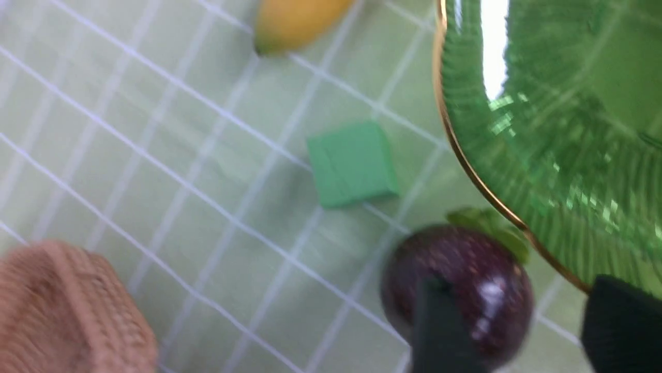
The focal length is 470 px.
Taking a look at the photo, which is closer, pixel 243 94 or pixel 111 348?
pixel 111 348

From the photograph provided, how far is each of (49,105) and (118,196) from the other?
3.57 inches

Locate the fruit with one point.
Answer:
(466, 280)

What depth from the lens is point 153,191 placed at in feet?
0.98

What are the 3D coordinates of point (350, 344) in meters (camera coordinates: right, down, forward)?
(0.008, 0.082, 0.250)

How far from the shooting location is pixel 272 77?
28.4cm

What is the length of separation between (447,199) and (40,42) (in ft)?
1.02

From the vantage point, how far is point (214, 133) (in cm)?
29.2

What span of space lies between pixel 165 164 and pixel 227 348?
0.12 m

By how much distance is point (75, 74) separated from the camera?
12.91 inches

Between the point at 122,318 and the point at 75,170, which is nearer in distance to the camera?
the point at 122,318

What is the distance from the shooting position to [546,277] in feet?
0.74

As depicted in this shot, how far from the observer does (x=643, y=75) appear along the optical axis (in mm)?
214

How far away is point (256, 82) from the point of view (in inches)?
11.30

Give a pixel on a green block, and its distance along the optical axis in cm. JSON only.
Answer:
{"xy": [353, 162], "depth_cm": 22.2}

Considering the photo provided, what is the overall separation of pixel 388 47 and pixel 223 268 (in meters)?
0.16

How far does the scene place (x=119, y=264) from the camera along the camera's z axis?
0.981 feet

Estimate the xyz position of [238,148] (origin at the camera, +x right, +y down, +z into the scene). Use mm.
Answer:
(-59, -27, 285)

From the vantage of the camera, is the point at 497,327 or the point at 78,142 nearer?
the point at 497,327
